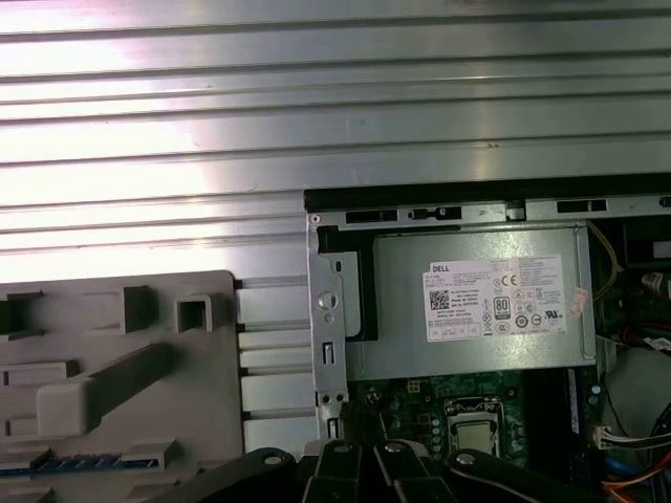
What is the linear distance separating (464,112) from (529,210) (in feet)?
0.678

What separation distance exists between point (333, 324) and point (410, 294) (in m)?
0.046

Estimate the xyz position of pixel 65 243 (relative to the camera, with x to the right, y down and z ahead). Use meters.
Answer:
(-0.246, -0.013, 0.377)

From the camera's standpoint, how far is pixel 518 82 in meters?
0.392

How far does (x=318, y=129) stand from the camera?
1.264 ft

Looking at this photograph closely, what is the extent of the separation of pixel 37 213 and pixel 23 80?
125mm

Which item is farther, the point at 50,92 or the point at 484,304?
the point at 50,92

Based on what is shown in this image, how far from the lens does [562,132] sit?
1.284 feet

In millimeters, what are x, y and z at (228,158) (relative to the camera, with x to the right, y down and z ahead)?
(-98, -91, 382)

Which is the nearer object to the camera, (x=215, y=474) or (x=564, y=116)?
(x=215, y=474)

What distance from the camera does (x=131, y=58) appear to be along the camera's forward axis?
15.08 inches

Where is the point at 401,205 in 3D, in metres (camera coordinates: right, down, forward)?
(0.035, -0.027, 0.215)

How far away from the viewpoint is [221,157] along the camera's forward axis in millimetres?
382

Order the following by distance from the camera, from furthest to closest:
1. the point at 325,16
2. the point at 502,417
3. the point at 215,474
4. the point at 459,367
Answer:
the point at 325,16
the point at 502,417
the point at 459,367
the point at 215,474

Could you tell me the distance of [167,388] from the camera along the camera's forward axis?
1.207 ft

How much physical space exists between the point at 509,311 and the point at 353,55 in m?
0.284

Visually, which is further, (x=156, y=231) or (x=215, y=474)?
(x=156, y=231)

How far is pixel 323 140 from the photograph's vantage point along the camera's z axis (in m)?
0.385

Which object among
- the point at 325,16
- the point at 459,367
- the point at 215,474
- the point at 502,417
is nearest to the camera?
the point at 215,474

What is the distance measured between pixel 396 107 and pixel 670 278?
26.1 centimetres

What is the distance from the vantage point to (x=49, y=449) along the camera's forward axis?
0.362 metres

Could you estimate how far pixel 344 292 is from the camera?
211 millimetres

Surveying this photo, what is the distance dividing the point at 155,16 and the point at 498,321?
0.398 meters
